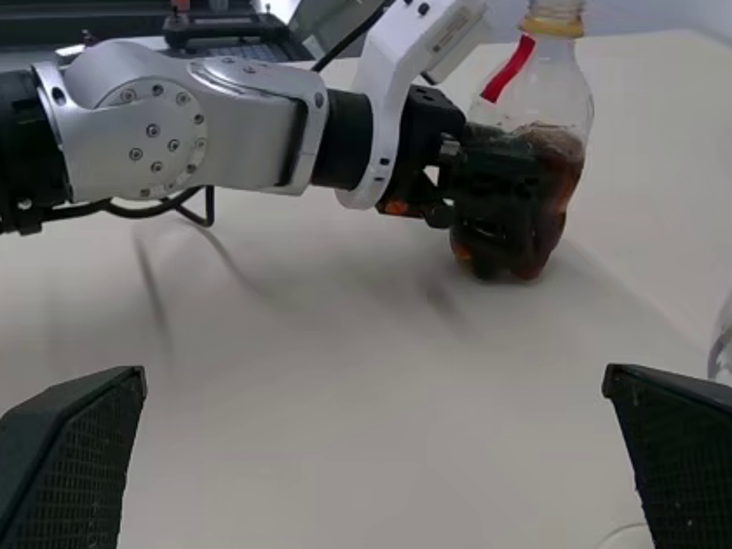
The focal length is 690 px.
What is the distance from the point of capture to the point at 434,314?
38.6 cm

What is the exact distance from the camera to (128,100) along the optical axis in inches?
11.20

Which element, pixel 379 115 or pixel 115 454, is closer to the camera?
pixel 115 454

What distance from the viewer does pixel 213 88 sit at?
30.7 centimetres

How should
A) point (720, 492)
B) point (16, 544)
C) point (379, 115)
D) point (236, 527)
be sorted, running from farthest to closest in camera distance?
point (379, 115) > point (236, 527) > point (720, 492) > point (16, 544)

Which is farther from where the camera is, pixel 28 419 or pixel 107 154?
pixel 107 154

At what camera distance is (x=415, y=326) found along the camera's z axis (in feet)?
1.233

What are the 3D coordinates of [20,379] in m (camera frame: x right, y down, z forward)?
(-0.169, 0.051, 0.317)

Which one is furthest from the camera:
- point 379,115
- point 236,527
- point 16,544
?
point 379,115

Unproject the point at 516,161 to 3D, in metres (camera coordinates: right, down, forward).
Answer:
(0.076, -0.057, 0.360)

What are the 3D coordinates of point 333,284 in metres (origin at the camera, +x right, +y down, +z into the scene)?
(-0.019, 0.007, 0.400)

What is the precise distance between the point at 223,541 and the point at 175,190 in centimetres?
16.2

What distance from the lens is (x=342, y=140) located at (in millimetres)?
346

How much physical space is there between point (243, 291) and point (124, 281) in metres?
0.068

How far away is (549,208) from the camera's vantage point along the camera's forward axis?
0.384 m

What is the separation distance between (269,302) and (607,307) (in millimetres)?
194

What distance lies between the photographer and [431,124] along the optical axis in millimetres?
358

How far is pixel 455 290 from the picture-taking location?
15.96 inches

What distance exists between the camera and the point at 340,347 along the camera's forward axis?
1.173ft

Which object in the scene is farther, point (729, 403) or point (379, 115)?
point (379, 115)

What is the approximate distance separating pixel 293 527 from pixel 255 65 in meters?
0.212

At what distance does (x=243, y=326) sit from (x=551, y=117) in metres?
0.197

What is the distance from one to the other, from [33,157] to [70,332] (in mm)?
104
